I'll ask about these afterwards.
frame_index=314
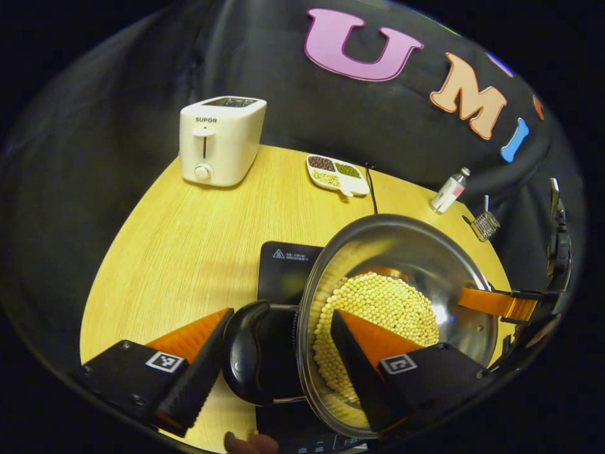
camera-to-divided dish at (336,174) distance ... 47cm.
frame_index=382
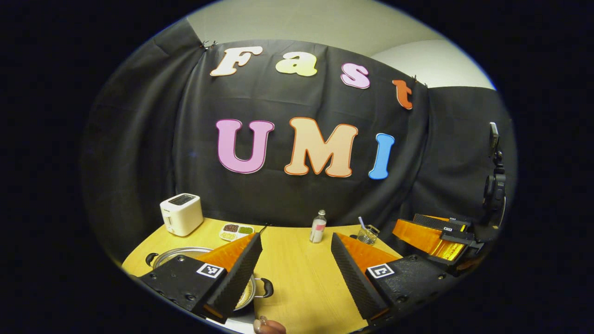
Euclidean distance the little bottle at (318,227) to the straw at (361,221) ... 22cm.
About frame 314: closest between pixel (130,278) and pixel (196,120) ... Pixel (130,278).
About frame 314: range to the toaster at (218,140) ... 27cm.
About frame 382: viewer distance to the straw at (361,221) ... 63cm.
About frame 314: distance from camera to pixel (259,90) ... 42cm.
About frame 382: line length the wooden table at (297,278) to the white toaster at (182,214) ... 52cm.
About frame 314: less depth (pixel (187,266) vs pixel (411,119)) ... Pixel (187,266).
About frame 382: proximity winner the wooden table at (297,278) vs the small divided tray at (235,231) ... The wooden table.
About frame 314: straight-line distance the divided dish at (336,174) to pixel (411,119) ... 34cm.
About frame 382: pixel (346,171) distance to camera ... 72cm.
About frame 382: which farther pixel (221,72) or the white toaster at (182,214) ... Pixel (221,72).
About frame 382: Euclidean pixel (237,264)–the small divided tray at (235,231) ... 62cm.
